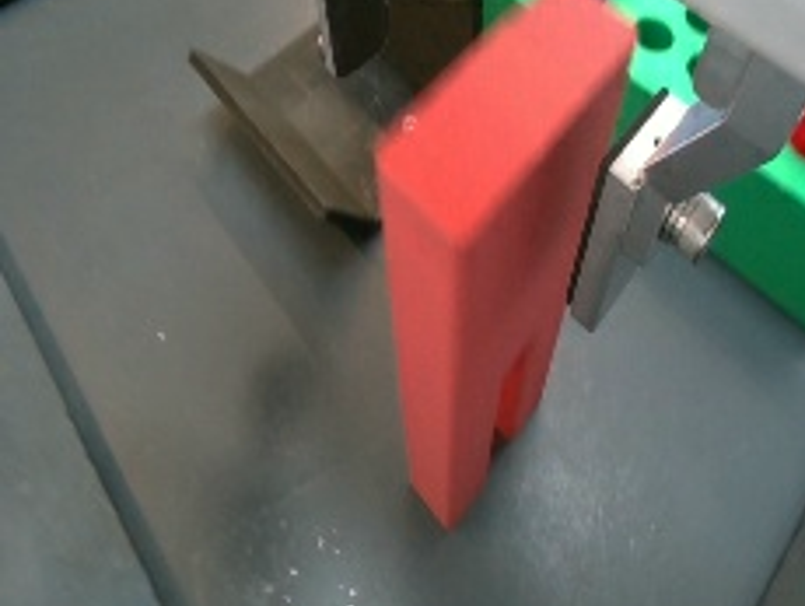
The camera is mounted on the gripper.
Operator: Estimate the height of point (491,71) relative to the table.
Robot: 15.0 cm
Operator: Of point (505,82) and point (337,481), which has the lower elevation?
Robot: Point (337,481)
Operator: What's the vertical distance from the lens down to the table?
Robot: 23.0 cm
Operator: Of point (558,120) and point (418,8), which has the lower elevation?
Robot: Point (418,8)
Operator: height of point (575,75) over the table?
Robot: 15.0 cm
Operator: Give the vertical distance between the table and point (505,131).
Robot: 15.0 cm
